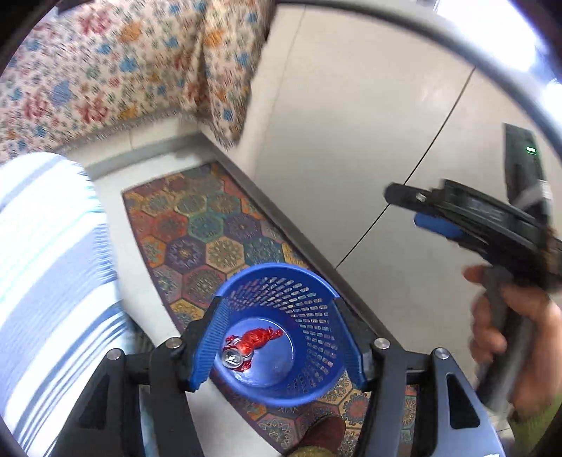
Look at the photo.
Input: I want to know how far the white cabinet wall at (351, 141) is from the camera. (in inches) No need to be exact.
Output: About 16 inches.
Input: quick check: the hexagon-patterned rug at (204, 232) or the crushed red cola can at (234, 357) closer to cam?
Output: That would be the crushed red cola can.
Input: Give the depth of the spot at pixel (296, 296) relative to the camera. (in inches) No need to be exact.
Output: 18 inches.
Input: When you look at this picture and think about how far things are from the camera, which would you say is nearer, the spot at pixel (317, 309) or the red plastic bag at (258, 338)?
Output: The spot at pixel (317, 309) is closer to the camera.
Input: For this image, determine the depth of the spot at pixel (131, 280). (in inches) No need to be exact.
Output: Maybe 21 inches.
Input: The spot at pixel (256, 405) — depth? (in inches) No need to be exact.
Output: It's 18 inches away.
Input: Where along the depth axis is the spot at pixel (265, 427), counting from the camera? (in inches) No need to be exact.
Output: About 17 inches.
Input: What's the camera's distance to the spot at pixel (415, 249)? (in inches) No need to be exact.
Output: 16 inches, roughly.
